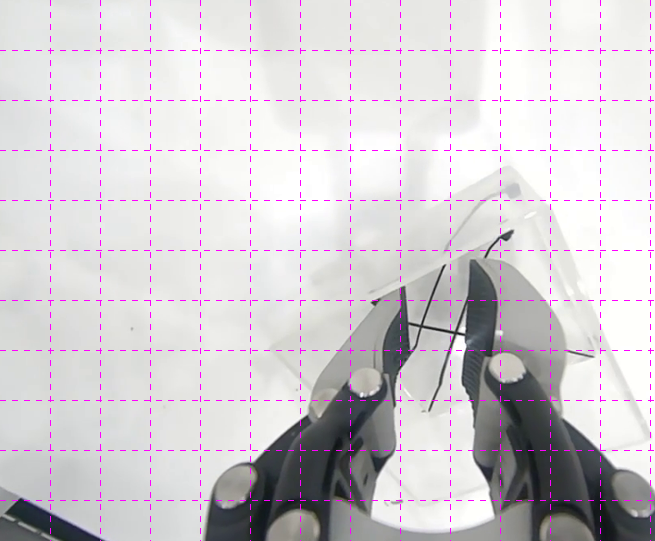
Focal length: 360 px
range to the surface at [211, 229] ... 15.9 cm
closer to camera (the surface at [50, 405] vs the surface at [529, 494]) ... the surface at [529, 494]
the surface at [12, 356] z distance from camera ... 22.5 cm
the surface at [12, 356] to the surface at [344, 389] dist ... 20.7 cm
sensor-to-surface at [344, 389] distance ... 8.2 cm
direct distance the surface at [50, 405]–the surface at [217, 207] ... 16.3 cm
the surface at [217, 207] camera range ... 15.4 cm
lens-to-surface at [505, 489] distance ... 6.6 cm
